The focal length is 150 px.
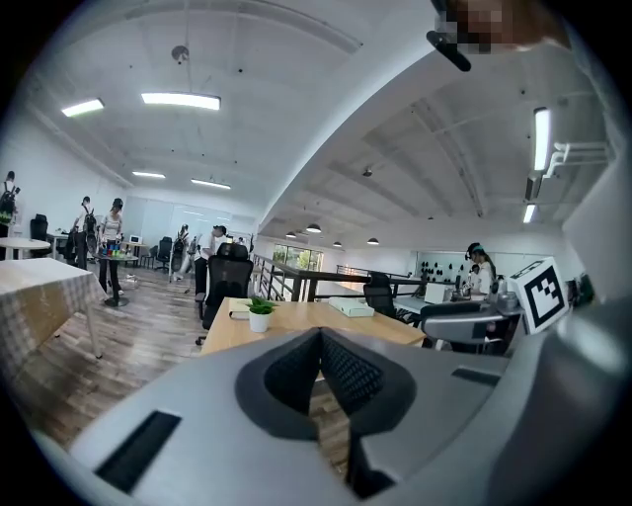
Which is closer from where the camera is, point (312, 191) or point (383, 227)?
point (312, 191)

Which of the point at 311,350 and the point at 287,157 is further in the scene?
the point at 287,157

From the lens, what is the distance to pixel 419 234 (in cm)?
524.3

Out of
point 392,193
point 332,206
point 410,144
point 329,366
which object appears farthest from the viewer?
point 332,206

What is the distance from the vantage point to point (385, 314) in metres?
1.47

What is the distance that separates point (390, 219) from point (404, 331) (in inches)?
243.25

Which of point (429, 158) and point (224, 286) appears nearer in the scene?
point (224, 286)

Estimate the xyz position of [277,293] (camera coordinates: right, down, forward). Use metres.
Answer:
(-0.509, 0.532, 1.957)

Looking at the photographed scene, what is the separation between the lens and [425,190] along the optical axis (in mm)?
3452

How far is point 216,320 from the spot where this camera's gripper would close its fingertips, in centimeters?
75.7

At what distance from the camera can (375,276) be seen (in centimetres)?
156.2

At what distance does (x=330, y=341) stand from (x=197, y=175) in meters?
6.38

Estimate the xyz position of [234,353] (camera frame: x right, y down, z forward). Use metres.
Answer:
(-0.044, 0.055, 0.067)

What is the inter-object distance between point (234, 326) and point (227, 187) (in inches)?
177.63

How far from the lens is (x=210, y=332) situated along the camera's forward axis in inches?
19.86

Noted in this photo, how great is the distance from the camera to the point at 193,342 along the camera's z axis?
1221mm

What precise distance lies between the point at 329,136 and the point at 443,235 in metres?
5.81

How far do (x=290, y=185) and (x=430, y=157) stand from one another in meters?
2.98

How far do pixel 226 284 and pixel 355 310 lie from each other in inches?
53.96

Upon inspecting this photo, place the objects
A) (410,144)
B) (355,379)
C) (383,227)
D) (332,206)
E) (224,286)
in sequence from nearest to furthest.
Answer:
(355,379), (224,286), (410,144), (332,206), (383,227)

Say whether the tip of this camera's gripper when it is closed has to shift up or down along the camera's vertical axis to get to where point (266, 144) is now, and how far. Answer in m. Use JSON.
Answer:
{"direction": "up", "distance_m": 2.652}

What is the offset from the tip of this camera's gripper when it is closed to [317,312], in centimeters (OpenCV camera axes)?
(0.7, 36.5, 90.5)

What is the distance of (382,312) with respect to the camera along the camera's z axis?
1.46 meters

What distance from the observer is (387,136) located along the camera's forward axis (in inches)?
87.34

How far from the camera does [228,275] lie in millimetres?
1531

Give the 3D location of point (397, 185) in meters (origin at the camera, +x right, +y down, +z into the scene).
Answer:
(2.368, -1.989, 3.751)

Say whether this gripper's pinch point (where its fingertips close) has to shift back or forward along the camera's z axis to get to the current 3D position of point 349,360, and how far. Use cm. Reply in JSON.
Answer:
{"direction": "back", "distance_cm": 3.6}
